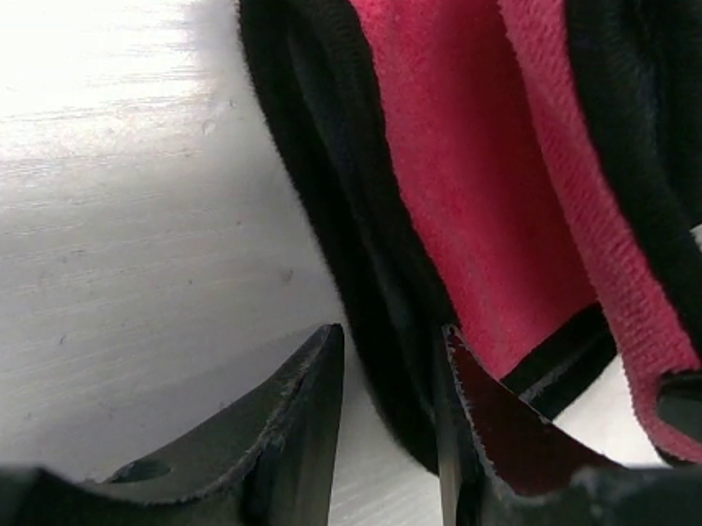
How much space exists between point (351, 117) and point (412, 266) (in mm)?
38

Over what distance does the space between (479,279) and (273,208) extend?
0.053m

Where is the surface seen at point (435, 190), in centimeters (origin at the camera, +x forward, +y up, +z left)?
(14.2, 1.6, -1.9)

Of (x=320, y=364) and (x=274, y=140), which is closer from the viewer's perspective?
(x=320, y=364)

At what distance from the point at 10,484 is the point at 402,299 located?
4.64 inches

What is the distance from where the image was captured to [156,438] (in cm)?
13.4

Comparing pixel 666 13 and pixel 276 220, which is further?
pixel 276 220

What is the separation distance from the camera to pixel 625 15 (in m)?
0.094

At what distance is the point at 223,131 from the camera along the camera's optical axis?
0.448 ft

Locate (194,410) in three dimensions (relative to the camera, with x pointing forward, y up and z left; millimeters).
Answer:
(138, -30, 32)

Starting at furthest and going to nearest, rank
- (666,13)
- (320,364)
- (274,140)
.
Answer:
(274,140) > (320,364) > (666,13)

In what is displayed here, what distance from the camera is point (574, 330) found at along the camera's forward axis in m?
0.194

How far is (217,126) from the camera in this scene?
136mm

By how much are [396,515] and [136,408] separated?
7.4 centimetres

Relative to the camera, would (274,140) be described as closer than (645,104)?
No

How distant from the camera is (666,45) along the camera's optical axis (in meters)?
0.098

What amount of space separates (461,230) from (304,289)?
39 millimetres

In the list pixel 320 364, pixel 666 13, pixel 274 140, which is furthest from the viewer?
pixel 274 140

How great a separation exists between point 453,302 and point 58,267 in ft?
0.271

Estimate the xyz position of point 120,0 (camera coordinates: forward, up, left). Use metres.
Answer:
(0.124, 0.050, 0.044)

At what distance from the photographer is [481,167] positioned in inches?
6.04

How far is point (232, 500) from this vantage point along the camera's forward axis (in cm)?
6.3

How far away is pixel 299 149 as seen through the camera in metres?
0.141
